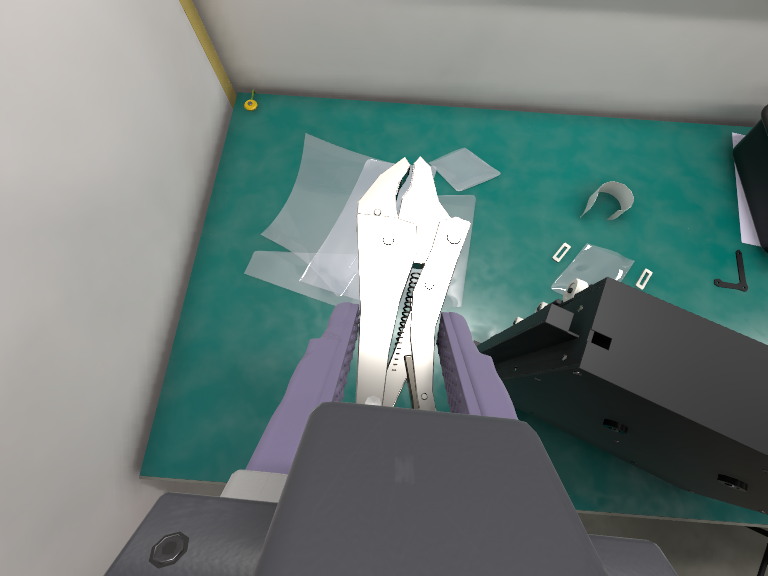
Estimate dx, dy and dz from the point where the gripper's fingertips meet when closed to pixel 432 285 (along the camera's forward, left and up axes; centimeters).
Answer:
(-0.2, -1.6, 1.8)

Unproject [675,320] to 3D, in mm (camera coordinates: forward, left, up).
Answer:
(224, -186, -21)

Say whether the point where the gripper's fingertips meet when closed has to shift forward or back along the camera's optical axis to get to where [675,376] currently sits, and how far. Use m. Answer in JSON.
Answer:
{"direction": "forward", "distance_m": 0.045}

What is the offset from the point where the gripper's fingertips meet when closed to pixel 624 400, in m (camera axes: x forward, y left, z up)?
(0.062, -0.150, -0.056)

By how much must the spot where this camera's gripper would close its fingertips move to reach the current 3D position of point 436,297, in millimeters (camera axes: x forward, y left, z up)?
(-4, -18, 12)

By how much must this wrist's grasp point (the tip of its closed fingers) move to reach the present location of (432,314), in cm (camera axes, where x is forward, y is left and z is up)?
(-0.6, -1.5, 0.5)

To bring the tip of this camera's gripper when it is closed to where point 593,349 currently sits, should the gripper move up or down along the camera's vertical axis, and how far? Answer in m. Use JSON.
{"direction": "down", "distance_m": 0.021}

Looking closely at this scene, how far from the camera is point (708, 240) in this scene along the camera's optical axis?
535mm

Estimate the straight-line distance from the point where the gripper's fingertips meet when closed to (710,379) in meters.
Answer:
0.200

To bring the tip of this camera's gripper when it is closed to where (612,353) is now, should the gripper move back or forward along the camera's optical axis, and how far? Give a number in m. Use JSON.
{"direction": "forward", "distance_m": 0.049}

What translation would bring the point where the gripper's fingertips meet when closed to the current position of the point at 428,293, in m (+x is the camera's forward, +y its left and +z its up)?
(-0.003, -0.014, 0.014)

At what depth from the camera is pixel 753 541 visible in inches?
41.82

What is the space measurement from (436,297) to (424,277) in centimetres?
1.1

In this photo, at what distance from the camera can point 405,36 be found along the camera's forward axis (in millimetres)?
509

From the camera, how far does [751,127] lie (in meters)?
0.602

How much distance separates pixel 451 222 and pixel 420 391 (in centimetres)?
8.3

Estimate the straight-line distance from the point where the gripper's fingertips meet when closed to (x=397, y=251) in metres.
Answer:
0.035

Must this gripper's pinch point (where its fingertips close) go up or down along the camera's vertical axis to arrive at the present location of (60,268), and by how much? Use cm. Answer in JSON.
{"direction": "up", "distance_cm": 3.5}

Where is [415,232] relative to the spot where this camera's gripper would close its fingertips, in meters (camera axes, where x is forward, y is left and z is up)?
(0.006, -0.009, 0.044)
